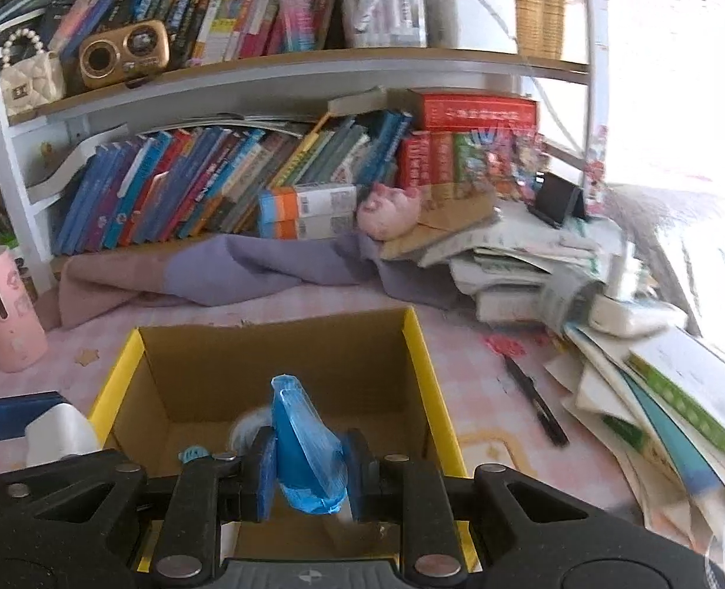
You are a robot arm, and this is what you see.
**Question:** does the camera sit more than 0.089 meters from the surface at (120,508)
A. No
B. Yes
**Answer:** A

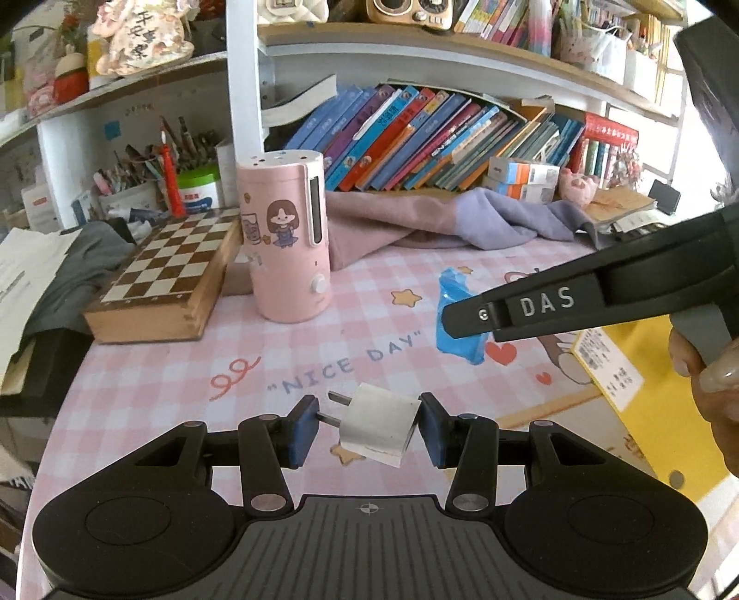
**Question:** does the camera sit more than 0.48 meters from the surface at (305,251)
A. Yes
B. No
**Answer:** B

